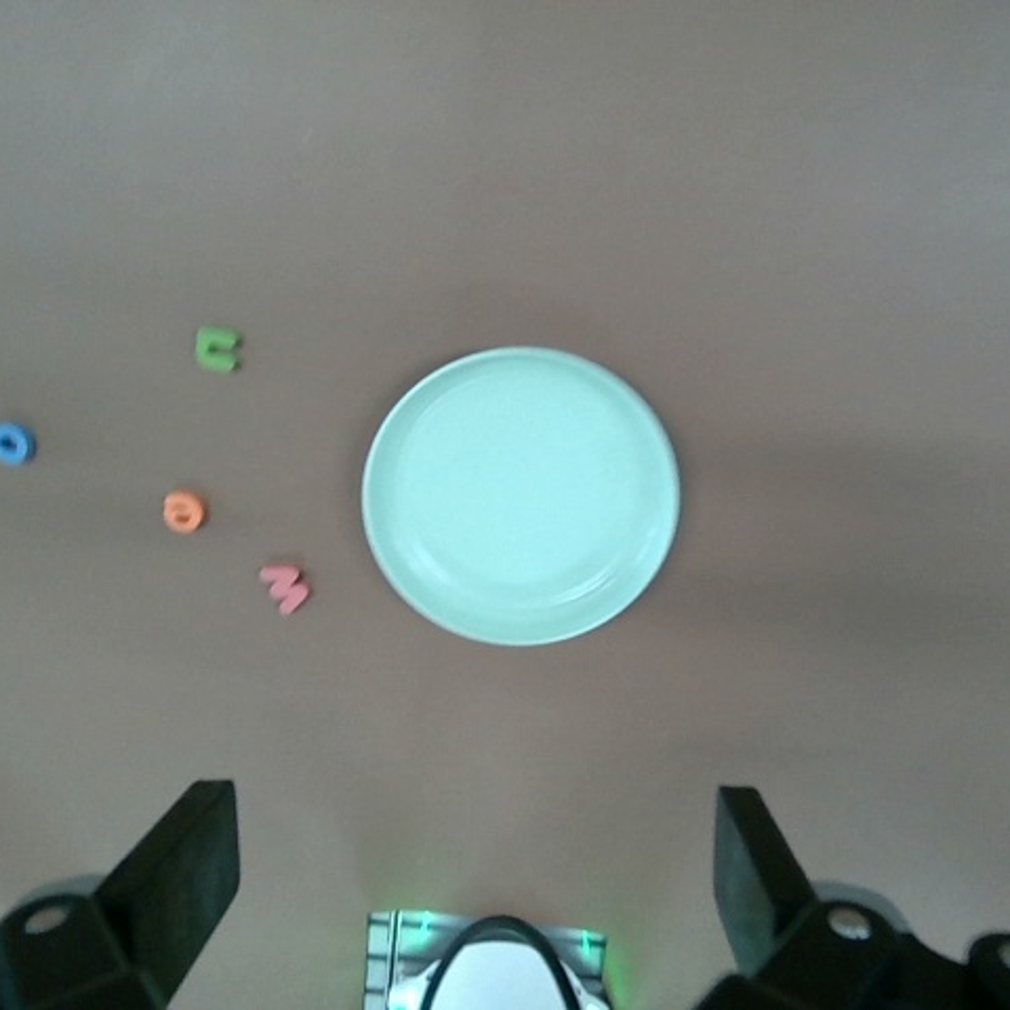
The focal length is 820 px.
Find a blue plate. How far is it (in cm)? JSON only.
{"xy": [520, 474], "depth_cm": 53.1}
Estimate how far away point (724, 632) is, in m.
0.57
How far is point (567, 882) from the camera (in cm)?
64.8
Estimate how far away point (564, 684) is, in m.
0.59
